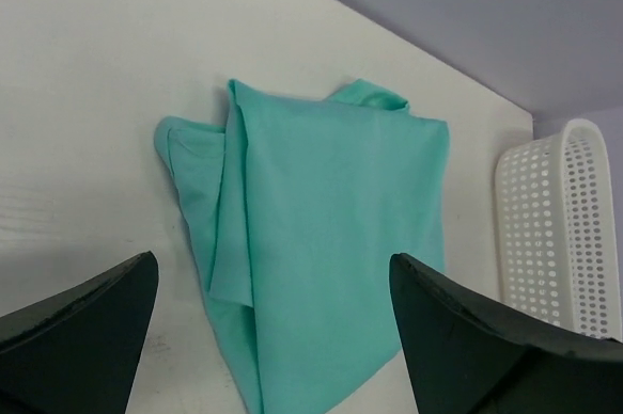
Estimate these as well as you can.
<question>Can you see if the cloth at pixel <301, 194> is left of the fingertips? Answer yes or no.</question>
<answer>no</answer>
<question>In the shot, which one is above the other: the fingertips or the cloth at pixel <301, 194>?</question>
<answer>the cloth at pixel <301, 194></answer>
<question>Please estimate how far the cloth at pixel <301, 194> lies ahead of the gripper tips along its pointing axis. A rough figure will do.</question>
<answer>~0.11 meters</answer>
